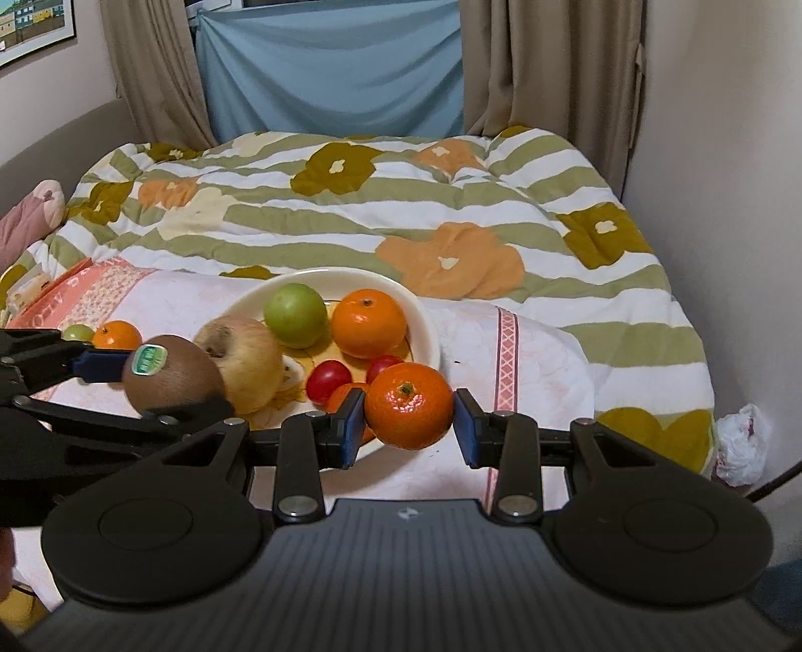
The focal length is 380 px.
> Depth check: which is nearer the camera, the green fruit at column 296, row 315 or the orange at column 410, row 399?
the orange
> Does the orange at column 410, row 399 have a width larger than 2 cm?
yes
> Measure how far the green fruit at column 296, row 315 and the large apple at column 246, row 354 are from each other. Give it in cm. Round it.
6 cm
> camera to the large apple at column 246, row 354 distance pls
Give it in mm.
228 mm
